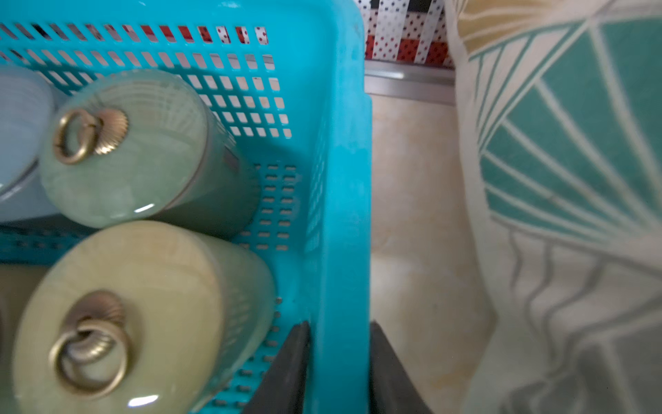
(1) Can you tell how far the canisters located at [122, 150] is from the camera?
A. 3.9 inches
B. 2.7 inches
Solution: A
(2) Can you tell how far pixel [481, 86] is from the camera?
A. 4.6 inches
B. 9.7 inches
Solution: A
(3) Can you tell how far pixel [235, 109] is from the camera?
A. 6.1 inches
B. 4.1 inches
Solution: A
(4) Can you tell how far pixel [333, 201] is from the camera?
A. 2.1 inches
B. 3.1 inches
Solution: B
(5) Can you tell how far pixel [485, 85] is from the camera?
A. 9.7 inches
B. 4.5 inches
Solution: B
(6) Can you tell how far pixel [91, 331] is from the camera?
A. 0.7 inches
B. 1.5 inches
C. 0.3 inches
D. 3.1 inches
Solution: D
